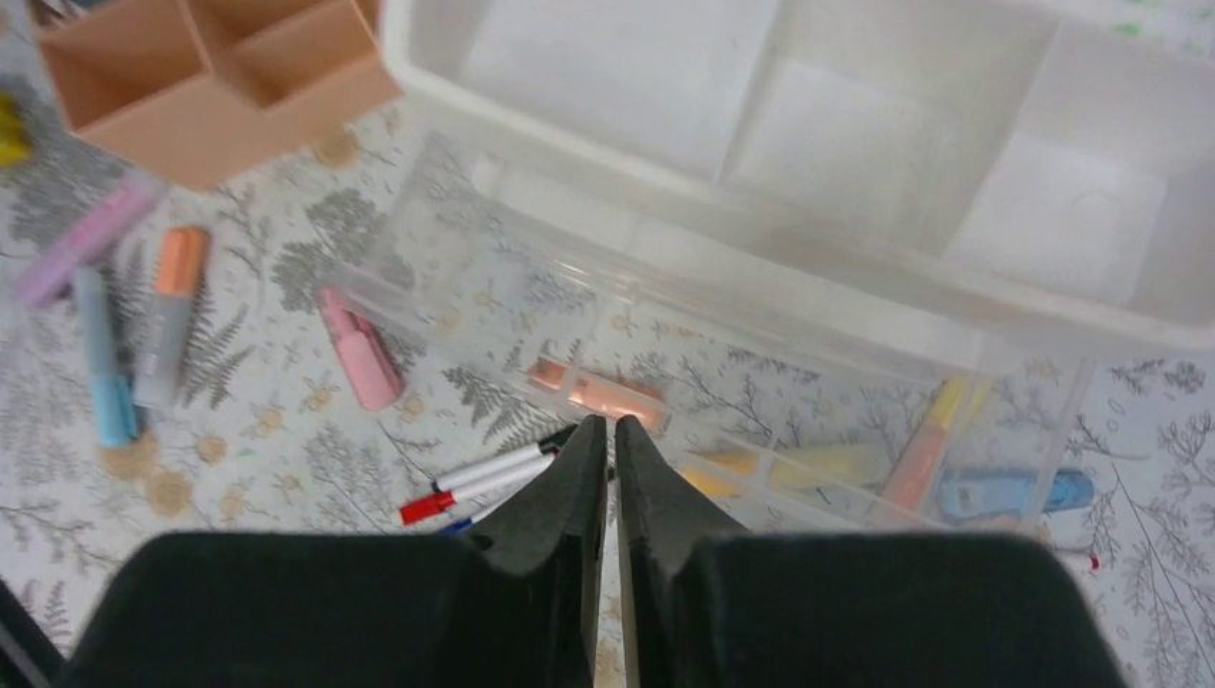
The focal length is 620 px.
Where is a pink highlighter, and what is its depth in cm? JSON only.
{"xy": [373, 379], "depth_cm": 38.1}
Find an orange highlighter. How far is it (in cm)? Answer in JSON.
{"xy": [188, 242], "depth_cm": 39.8}
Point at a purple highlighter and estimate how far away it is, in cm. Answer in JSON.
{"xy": [141, 189], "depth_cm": 40.5}
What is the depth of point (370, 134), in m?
0.41
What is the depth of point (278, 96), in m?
0.40
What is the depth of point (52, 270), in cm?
39.8
